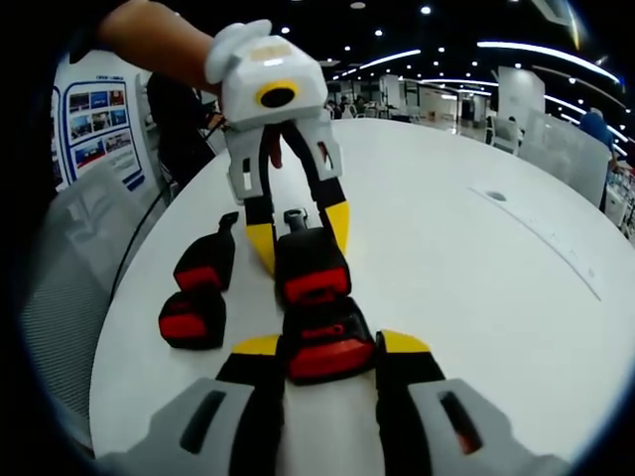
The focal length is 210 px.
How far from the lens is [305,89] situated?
96 mm

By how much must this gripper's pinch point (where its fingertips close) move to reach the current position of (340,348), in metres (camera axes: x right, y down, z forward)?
(0.004, -0.008, -0.028)

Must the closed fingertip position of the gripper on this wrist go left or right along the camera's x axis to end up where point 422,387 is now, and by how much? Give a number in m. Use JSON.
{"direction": "right", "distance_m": 0.029}

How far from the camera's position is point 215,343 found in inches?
4.71

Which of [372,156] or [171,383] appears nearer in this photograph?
[171,383]

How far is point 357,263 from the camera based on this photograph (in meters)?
0.183

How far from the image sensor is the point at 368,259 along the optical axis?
0.185m

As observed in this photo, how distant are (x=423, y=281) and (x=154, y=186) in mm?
2515

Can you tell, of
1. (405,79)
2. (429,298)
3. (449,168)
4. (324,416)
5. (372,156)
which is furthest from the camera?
(405,79)

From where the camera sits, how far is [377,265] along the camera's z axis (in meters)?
0.178

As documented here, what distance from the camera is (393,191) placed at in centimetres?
29.3

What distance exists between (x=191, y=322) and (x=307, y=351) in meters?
0.082

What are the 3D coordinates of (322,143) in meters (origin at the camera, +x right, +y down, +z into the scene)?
(-0.001, -0.081, 0.157)

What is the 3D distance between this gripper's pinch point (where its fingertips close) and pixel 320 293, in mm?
32

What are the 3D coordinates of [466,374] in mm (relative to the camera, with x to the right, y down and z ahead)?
(89, 83, 90)

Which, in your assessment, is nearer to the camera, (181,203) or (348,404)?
(348,404)

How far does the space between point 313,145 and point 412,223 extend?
14.0cm

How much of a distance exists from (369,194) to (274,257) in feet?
0.595

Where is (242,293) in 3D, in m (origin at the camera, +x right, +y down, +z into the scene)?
(-0.070, 0.043, 0.167)

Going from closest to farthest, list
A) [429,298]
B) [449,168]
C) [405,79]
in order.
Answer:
1. [429,298]
2. [449,168]
3. [405,79]

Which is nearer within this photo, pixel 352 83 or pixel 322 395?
pixel 322 395

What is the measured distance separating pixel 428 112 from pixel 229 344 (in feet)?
22.179

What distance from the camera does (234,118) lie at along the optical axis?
0.334 feet

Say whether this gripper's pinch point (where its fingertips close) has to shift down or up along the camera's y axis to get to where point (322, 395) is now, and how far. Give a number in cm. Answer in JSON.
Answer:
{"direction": "down", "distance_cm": 2.6}

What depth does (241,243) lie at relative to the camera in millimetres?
226

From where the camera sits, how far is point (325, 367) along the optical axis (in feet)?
0.313

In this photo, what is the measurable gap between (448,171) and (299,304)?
15.85 inches
